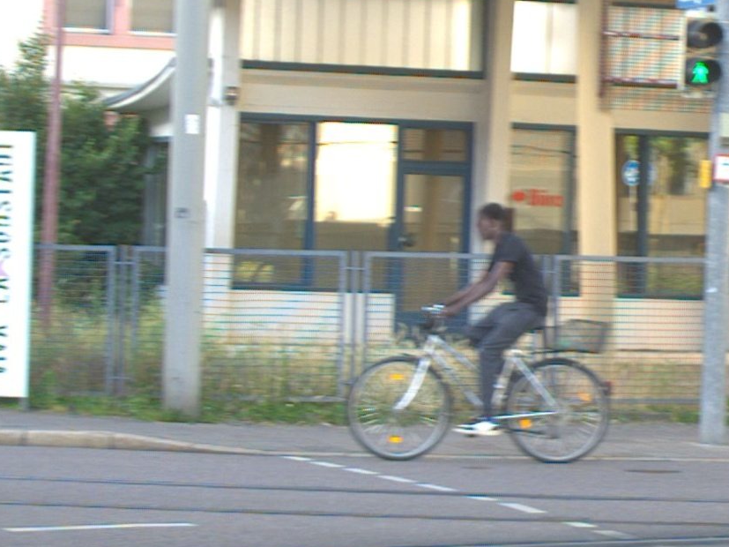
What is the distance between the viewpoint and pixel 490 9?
3555 cm

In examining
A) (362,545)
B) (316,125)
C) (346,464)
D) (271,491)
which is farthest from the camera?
(316,125)

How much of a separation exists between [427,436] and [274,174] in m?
18.0

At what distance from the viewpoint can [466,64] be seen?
3554 cm

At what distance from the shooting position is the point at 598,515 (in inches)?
633

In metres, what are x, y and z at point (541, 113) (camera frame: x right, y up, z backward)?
(2.12, 1.91, -36.10)

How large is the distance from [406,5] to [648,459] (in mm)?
15103

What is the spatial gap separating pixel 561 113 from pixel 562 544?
21850 millimetres

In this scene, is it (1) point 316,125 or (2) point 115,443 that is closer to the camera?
(2) point 115,443

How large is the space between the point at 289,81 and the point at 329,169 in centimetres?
114

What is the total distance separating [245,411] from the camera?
23.1 m

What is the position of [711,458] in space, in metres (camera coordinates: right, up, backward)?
(2.43, -1.29, -21.15)

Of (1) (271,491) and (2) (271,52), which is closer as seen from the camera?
(1) (271,491)

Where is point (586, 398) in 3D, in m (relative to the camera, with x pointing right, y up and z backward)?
(1.48, -0.83, -20.08)

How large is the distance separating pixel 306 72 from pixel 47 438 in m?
14.4

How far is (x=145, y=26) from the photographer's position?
1664 inches

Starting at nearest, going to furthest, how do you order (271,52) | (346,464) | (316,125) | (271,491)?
(271,491)
(346,464)
(271,52)
(316,125)

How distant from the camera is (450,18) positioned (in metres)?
35.5

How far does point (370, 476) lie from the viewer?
1841 centimetres

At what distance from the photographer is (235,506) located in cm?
1608

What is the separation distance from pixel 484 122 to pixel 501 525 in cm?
2063

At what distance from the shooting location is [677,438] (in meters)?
22.4

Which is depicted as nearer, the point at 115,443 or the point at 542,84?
the point at 115,443
